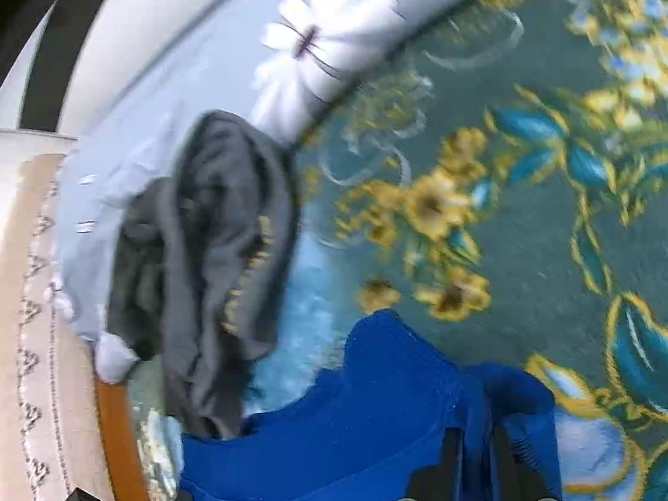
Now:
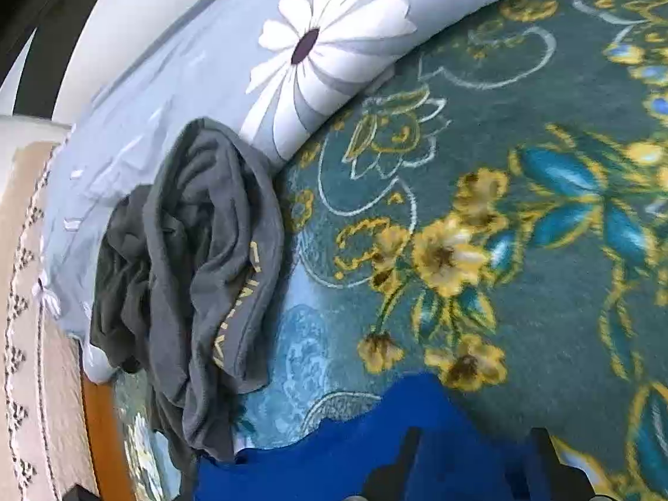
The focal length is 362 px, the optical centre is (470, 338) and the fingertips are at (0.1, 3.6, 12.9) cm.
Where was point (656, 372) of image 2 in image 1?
[627, 283]
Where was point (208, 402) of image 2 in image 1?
[219, 367]
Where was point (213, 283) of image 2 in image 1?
[225, 256]
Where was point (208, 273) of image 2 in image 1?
[220, 247]
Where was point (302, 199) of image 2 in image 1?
[308, 176]
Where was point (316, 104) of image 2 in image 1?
[318, 92]
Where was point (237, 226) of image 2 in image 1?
[248, 203]
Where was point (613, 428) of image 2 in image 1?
[591, 341]
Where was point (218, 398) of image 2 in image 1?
[228, 365]
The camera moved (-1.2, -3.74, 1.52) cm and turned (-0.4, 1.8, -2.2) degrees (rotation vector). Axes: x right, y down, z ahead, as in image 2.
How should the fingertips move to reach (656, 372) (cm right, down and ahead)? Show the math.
Same point in image 1: (627, 283)
Lens distortion: too large to triangulate
Estimated depth ≈ 13.8 cm
Right of the camera ≈ 7.9 cm
Down from the camera ≈ 1.4 cm
From the fingertips = (right, down, depth) - fingertips = (7.9, 1.4, 13.8) - (0.1, 3.6, 12.9) = (7.8, -2.2, 0.9) cm
Is that point where the fingertips would close? no
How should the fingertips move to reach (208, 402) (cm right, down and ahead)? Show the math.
Same point in image 1: (219, 367)
Lens distortion: too large to triangulate
Estimated depth ≈ 25.3 cm
Right of the camera ≈ -23.1 cm
Down from the camera ≈ 5.6 cm
From the fingertips = (right, down, depth) - fingertips = (-23.1, 5.6, 25.3) - (0.1, 3.6, 12.9) = (-23.2, 2.0, 12.4) cm
Is that point where the fingertips would close? no
